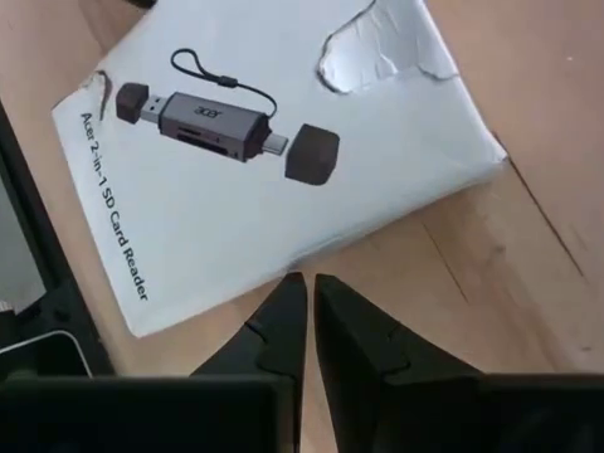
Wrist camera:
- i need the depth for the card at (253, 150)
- Roughly 10 centimetres.
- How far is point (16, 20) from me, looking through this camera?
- Roughly 16 centimetres.
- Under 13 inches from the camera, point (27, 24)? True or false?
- True.
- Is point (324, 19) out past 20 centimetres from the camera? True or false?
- False.
